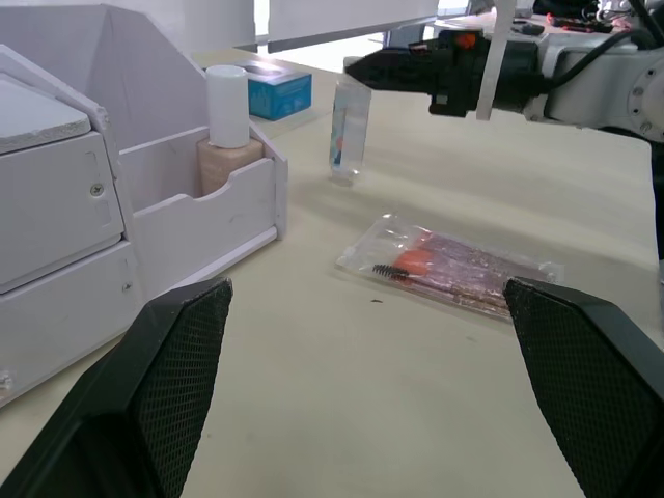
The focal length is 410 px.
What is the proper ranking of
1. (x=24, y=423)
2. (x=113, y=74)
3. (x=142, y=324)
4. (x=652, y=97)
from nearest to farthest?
1. (x=142, y=324)
2. (x=24, y=423)
3. (x=652, y=97)
4. (x=113, y=74)

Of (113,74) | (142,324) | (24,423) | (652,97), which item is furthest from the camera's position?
(113,74)

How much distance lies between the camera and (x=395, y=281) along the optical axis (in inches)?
10.71

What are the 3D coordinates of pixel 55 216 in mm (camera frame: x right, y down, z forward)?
(-111, -12, 164)

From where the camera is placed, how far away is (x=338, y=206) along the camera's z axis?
0.351 metres

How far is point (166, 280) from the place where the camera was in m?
0.232

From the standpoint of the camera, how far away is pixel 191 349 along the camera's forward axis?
0.244ft

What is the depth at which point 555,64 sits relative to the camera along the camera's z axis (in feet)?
0.865

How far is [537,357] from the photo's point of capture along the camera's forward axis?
86 millimetres

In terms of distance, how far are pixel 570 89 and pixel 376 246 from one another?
16.7cm

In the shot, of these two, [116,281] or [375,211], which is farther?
[375,211]

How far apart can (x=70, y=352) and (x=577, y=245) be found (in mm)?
346

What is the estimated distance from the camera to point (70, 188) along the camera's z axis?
0.165m

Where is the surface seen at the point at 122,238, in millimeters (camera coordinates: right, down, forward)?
(-100, -4, 198)

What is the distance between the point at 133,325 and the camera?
0.070 m

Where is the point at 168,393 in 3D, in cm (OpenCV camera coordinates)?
(-2.6, 2.4, 6.6)

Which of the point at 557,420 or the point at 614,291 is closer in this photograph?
the point at 557,420

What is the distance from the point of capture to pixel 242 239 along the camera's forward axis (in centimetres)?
27.4

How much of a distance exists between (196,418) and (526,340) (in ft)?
0.235

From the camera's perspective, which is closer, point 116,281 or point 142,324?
point 142,324

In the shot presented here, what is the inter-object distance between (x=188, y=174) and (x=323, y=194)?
13.4 centimetres

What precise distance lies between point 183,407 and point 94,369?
0.64 inches

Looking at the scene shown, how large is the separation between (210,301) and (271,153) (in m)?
0.201
